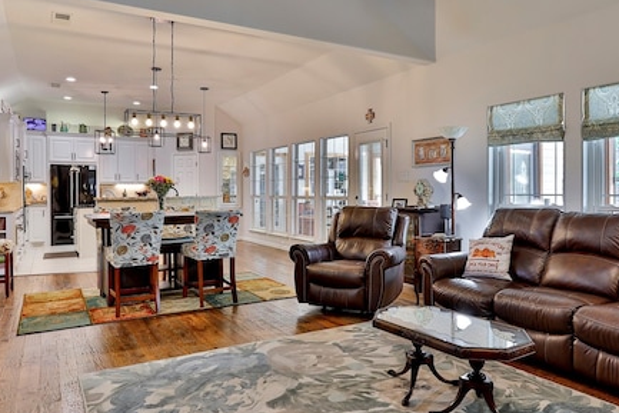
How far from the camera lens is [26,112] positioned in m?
10.7

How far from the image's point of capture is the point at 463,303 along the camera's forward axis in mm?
3659

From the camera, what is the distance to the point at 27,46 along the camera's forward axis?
679cm

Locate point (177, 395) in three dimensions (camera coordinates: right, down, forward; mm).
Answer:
(-763, 1103, 2960)

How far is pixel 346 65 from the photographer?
23.2 ft

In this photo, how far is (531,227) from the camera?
4026mm

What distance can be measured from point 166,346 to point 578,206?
380 cm

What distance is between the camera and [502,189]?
5276mm

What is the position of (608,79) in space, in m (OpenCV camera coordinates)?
(2.63, -1.12, 4.08)

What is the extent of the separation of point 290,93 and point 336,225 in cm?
425

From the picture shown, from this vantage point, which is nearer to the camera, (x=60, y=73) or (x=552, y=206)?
(x=552, y=206)

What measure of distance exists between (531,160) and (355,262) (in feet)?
7.07

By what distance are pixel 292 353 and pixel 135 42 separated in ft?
16.2

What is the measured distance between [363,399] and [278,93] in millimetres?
7200

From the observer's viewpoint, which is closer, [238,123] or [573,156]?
[573,156]

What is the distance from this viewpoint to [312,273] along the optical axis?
4.72 metres

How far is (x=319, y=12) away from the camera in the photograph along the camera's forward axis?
5061 mm

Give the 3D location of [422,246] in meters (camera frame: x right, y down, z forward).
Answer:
(1.25, 0.44, 5.31)

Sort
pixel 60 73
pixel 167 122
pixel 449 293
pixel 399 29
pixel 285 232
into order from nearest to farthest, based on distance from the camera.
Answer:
pixel 449 293 → pixel 399 29 → pixel 167 122 → pixel 60 73 → pixel 285 232

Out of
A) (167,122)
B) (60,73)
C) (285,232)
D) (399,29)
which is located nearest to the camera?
(399,29)

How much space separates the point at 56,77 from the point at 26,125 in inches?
89.8

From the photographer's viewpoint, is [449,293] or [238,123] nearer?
[449,293]

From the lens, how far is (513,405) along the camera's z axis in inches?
105
